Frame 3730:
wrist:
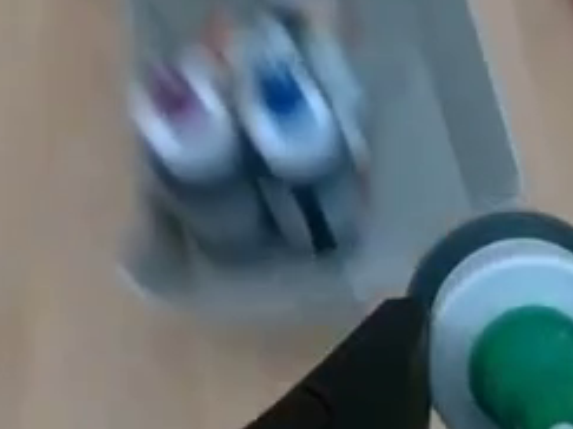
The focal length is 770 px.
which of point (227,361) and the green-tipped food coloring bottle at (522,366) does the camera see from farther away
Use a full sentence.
As for point (227,361) and the green-tipped food coloring bottle at (522,366), the farther away is point (227,361).
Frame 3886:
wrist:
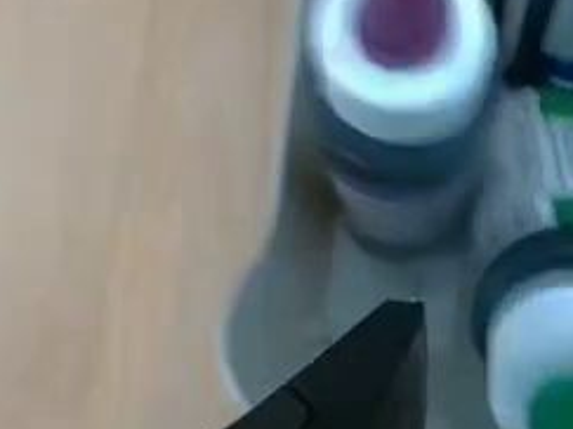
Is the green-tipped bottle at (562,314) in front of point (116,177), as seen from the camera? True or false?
True
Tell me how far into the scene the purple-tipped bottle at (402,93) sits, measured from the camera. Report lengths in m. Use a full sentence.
The camera sees the purple-tipped bottle at (402,93) at a depth of 0.114 metres.
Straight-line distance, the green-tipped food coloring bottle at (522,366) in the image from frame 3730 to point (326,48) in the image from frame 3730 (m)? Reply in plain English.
Straight-line distance, the green-tipped food coloring bottle at (522,366) in the image from frame 3730 to point (326,48) in the image from frame 3730: 0.228 metres.
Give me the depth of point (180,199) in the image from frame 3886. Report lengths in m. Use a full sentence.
The range from the camera to point (180,199) in the image from frame 3886 is 0.217 metres.
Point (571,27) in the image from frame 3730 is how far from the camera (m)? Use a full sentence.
From where the picture was taken, point (571,27) in the image from frame 3730 is about 0.349 metres away.
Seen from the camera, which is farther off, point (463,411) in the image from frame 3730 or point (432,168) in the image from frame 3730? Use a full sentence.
Comparing how far point (463,411) in the image from frame 3730 and point (432,168) in the image from frame 3730 are from the camera, the farther is point (432,168) in the image from frame 3730.
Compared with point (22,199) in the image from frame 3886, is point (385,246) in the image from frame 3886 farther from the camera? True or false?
False
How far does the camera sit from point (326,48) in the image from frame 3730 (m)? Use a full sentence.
The distance between the lens and point (326,48) in the image from frame 3730 is 0.293 metres.
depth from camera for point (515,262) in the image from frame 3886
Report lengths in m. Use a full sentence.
The distance from the camera to point (515,262) in the image from frame 3886 comes out to 0.123 metres.
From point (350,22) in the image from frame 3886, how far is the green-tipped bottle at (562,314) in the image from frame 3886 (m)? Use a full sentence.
The direct distance between point (350,22) in the image from frame 3886 and the green-tipped bottle at (562,314) in the image from frame 3886 works out to 0.055 metres.
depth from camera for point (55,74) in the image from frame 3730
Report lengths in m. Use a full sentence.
The z-distance from the camera to point (55,74) in the image from frame 3730 is 0.381 metres.
